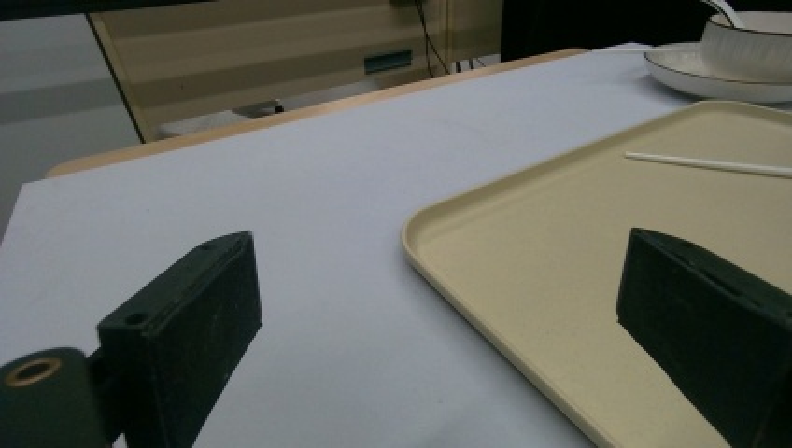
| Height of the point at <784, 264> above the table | 0 millimeters |
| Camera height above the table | 151 millimeters |
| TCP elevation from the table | 79 millimeters |
